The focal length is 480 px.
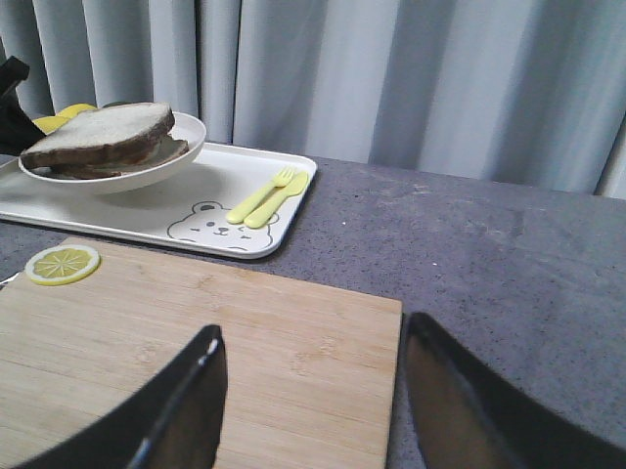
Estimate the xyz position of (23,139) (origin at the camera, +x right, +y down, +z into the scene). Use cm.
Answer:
(-30.6, -9.0, 51.9)

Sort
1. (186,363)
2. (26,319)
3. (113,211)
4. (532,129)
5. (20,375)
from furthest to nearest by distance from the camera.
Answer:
(532,129) → (113,211) → (26,319) → (20,375) → (186,363)

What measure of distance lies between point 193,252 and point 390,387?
0.814 ft

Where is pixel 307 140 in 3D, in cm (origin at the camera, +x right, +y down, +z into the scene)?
(-0.4, -13.6, 78.5)

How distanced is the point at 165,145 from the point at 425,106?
15.17 inches

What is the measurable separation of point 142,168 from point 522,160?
0.542 meters

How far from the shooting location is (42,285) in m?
0.407

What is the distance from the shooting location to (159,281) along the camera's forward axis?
1.387 ft

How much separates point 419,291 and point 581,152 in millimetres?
394

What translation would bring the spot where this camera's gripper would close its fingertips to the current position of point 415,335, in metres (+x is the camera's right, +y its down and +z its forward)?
(0.019, -0.008, -0.014)

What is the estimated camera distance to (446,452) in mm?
85

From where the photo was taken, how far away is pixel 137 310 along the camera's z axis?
390mm

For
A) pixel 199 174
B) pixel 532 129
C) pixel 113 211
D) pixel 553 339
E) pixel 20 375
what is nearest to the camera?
pixel 20 375

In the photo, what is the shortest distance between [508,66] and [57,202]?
591 millimetres

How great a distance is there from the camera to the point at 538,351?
40.1 centimetres

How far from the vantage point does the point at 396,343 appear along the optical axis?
1.228 ft

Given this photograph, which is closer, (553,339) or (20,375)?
(20,375)

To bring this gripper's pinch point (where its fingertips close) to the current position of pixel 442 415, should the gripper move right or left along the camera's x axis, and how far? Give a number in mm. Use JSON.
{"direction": "right", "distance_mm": 21}

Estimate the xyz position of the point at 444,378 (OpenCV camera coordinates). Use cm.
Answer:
(2.3, 2.7, 8.4)

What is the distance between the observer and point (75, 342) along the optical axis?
357 mm

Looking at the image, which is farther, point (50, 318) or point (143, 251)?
point (143, 251)

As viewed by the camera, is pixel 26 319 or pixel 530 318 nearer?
pixel 26 319

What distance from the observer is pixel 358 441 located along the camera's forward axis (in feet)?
0.977

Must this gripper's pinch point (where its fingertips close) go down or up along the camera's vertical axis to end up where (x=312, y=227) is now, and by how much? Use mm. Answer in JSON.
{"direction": "up", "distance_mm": 27}

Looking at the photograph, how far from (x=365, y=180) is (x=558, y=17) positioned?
1.048 ft

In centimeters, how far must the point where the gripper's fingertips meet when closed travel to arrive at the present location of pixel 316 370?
24.0

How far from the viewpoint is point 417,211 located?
1.988 feet
